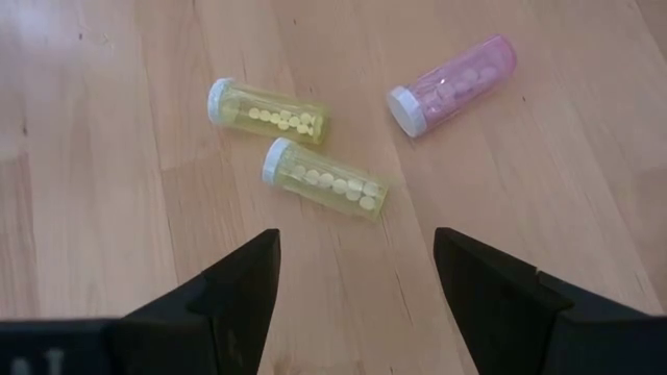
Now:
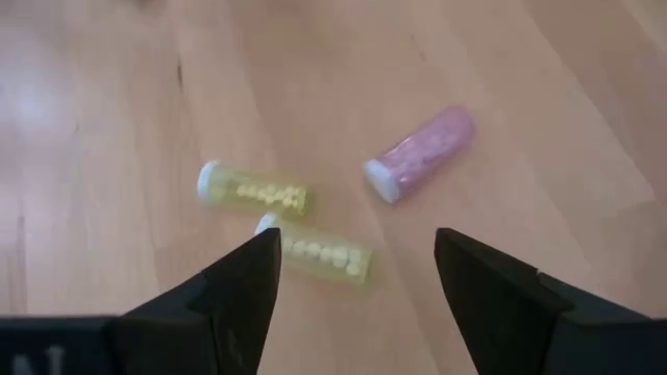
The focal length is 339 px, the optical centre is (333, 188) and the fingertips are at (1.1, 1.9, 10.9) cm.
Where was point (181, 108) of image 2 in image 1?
[193, 20]
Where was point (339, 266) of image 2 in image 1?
[352, 199]
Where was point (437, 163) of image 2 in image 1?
[469, 97]
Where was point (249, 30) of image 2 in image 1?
out of view
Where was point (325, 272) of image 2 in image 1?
[337, 204]
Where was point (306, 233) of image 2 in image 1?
[320, 162]
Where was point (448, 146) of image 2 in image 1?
[484, 80]
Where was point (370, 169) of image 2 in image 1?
[395, 97]
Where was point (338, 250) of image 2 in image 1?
[352, 182]
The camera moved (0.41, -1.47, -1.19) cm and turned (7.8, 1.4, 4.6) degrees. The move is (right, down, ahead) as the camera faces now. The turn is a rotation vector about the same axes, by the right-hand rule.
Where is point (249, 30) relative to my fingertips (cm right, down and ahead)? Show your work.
In image 1: out of view, so can't triangulate
Depth ≈ 25.2 cm
Right of the camera ≈ -6.3 cm
Down from the camera ≈ -11.9 cm
From the fingertips = (right, down, depth) - fingertips = (-6.3, -11.9, 25.2) - (1.1, 1.9, 10.9) = (-7.4, -13.8, 14.3) cm
Between the fingers? no
